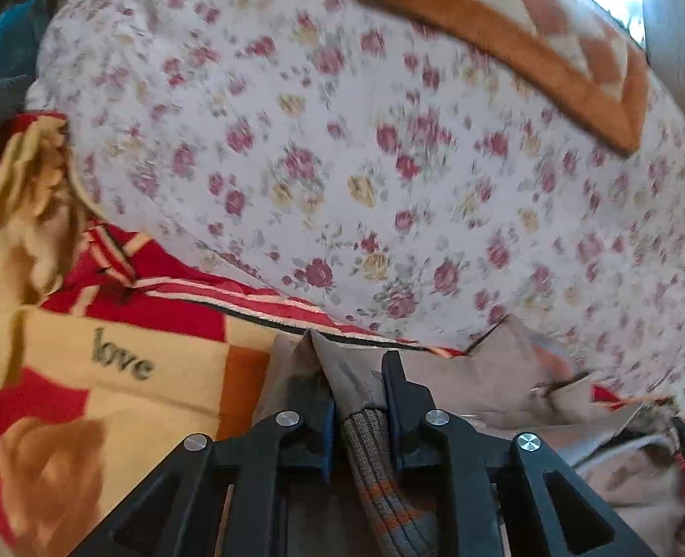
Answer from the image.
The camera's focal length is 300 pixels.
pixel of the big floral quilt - (361, 150)
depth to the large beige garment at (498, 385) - 23 centimeters
